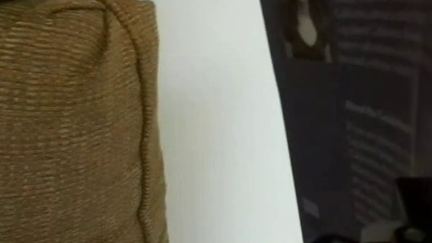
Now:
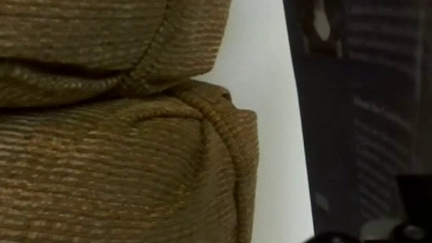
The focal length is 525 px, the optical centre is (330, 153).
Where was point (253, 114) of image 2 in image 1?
[151, 4]
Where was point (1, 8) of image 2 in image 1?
out of view
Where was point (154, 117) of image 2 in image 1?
[65, 10]
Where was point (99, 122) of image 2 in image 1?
[22, 14]
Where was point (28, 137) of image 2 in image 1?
out of view
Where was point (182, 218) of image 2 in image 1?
[94, 85]
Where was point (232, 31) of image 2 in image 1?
out of view
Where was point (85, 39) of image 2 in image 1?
out of view
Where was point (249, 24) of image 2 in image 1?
out of view
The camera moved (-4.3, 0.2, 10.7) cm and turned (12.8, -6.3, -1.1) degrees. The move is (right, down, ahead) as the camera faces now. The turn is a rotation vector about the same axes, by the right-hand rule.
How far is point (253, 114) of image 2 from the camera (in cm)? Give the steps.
In image 1: (151, 4)
Lens distortion: small
With the camera's turn undone = (151, 4) rotated by (-12.8, 6.3, 1.1) degrees = (220, 125)
Shift in x = 220 - 253 = -33 px
Pixels from centre = 220 - 330 = -110 px
Depth = (focal length · move right - pixels from centre · move ahead) / shift = (525 · (-4.3) - (-110) · 10.7) / (-33) = (-2257.5 - (-1177)) / (-33) = -1080.5 / (-33) = 32.7 cm
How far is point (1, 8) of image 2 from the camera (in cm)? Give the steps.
In image 1: out of view, so can't triangulate
Depth by eye ≈ 16.8 cm
